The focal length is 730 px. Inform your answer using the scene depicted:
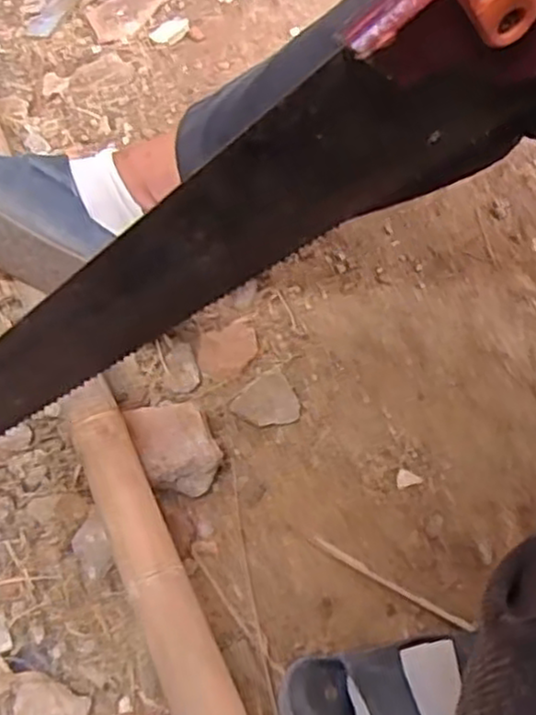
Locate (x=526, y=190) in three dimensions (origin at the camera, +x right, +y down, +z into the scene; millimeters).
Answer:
(286, -189, 796)

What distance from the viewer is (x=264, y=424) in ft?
2.166

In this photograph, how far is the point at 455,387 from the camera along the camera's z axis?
26.65 inches

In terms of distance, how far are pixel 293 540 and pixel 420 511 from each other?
10.6cm

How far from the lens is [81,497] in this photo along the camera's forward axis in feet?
2.008

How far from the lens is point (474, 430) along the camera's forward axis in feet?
2.140

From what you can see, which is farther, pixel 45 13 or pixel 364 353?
pixel 45 13

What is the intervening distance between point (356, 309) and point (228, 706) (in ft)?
1.256

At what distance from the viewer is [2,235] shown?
56.7 cm

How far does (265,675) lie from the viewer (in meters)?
0.548

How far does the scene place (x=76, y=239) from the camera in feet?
1.786

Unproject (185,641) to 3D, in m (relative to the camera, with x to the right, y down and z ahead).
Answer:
(-0.051, 0.169, 0.469)

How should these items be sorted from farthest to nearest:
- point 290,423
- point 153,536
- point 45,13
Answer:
point 45,13, point 290,423, point 153,536

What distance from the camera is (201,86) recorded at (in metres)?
0.925

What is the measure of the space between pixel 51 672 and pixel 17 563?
8.4 cm

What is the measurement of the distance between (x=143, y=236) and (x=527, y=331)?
1.647ft

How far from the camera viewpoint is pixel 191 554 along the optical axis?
600 mm

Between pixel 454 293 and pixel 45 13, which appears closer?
pixel 454 293

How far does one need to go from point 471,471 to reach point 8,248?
423 mm

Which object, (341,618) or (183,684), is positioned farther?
(341,618)

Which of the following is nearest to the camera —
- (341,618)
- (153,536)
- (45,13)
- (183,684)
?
(183,684)

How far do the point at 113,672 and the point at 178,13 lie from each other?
2.837 feet

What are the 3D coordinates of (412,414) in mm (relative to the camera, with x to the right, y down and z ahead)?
(129, 47, 666)
